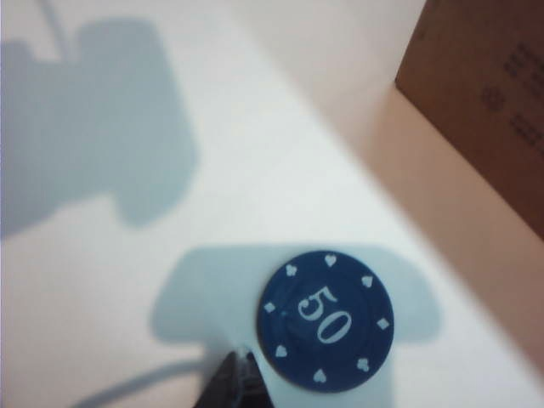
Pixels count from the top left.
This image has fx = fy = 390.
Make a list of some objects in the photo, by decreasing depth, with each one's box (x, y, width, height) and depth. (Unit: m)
dark blue poker chip: [257, 251, 137, 142]; 0.111 m
brown cardboard box: [396, 0, 148, 238]; 0.105 m

